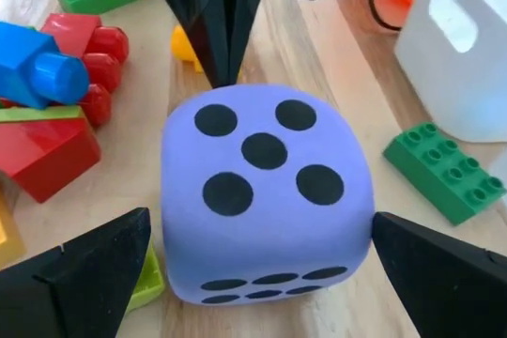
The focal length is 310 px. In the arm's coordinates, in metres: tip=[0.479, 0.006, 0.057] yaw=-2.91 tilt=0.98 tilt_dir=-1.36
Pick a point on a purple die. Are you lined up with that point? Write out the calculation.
Purple die: at (268, 201)
Spot straight below the gripper: (263, 221)
Gap right in the image ≈ -0.001 m
Gap up in the image ≈ 0.001 m
Image right, in the arm's axes = (cos(yaw), sin(yaw)) = (cos(-2.91), sin(-2.91)) = (-0.973, -0.230)
Image up, in the arm's axes = (-sin(yaw), cos(yaw)) = (0.230, -0.973)
Move = gap right · image right + gap up · image up = -0.001 · (-0.973, -0.230) + 0.001 · (0.230, -0.973) = (0.001, -0.001) m
Goal = tip + move = (0.479, 0.006) + (0.001, -0.001) = (0.480, 0.005) m
Length of the move = √(0.001² + (-0.001)²) = 0.001 m
Lined up (within 0.02 m)? 0.001 < 0.02, so yes
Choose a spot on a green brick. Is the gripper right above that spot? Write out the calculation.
Green brick: at (445, 174)
Spot straight below the gripper: (263, 221)
Gap right in the image ≈ 0.120 m
Gap up in the image ≈ 0.058 m
Image right, in the arm's axes = (cos(yaw), sin(yaw)) = (cos(-2.91), sin(-2.91)) = (-0.973, -0.230)
Image up, in the arm's axes = (-sin(yaw), cos(yaw)) = (0.230, -0.973)
Move = gap right · image right + gap up · image up = 0.120 · (-0.973, -0.230) + 0.058 · (0.230, -0.973) = (-0.103, -0.084) m
Goal = tip + move = (0.479, 0.006) + (-0.103, -0.084) = (0.376, -0.078) m
Length of the move = √((-0.103)² + (-0.084)²) = 0.133 m
Lined up (within 0.02 m)? 0.133 ≥ 0.02, so no
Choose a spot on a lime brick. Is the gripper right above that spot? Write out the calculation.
Lime brick: at (7, 115)
Spot straight below the gripper: (263, 221)
Gap right in the image ≈ -0.142 m
Gap up in the image ≈ 0.078 m
Image right, in the arm's axes = (cos(yaw), sin(yaw)) = (cos(-2.91), sin(-2.91)) = (-0.973, -0.230)
Image up, in the arm's axes = (-sin(yaw), cos(yaw)) = (0.230, -0.973)
Move = gap right · image right + gap up · image up = -0.142 · (-0.973, -0.230) + 0.078 · (0.230, -0.973) = (0.156, -0.043) m
Goal = tip + move = (0.479, 0.006) + (0.156, -0.043) = (0.635, -0.037) m
Length of the move = √(0.156² + (-0.043)²) = 0.162 m
Lined up (within 0.02 m)? 0.162 ≥ 0.02, so no
